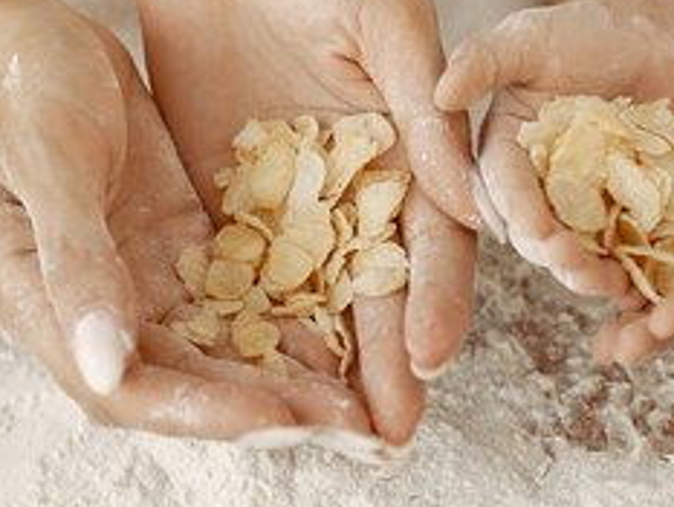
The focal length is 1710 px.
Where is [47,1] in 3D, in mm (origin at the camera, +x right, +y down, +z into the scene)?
(-164, -143, 972)

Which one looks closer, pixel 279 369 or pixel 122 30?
pixel 279 369

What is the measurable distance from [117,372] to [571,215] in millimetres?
241

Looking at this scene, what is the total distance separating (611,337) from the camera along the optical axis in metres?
0.84

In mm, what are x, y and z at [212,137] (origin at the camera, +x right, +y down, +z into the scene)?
(-71, -67, 985)

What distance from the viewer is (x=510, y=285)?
0.96m

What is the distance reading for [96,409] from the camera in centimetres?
83

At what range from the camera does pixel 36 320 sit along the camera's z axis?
2.79ft

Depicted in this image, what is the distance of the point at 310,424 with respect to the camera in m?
0.82

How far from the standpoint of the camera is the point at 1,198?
0.89 m

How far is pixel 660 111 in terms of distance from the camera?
35.8 inches

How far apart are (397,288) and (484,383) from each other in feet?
0.25

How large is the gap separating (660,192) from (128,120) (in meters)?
0.30

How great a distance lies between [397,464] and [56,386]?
7.6 inches

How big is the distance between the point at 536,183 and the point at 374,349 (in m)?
0.12

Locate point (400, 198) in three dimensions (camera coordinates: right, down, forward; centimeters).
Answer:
(3, -3, 91)

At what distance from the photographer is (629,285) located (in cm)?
86

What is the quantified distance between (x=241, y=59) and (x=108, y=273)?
0.71 feet

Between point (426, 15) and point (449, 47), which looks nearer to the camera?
point (426, 15)

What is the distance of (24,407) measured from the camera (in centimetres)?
92

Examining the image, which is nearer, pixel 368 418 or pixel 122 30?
pixel 368 418
